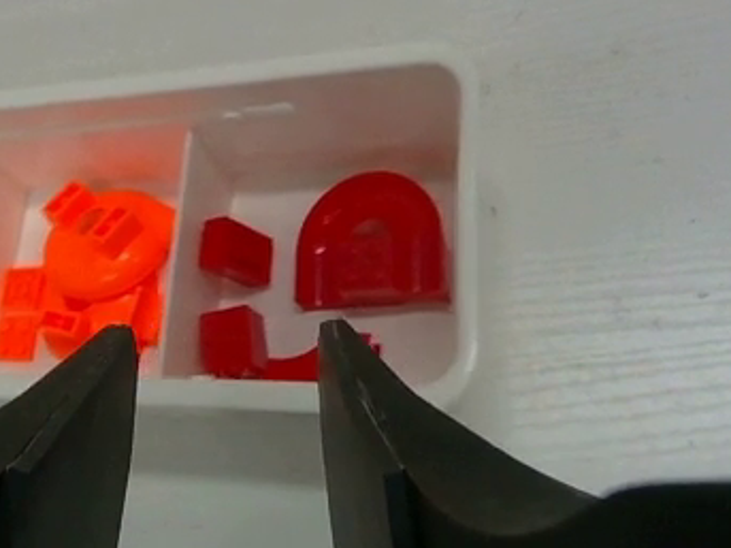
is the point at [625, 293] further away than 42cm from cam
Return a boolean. False
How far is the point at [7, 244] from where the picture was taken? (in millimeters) Roughly 298mm.
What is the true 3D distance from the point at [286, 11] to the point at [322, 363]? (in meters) Roughly 0.220m.
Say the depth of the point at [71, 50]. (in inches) Roughly 13.3in.
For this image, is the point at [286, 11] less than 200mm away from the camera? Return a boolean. False
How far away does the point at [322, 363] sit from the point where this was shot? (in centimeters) Roughly 13.0cm.
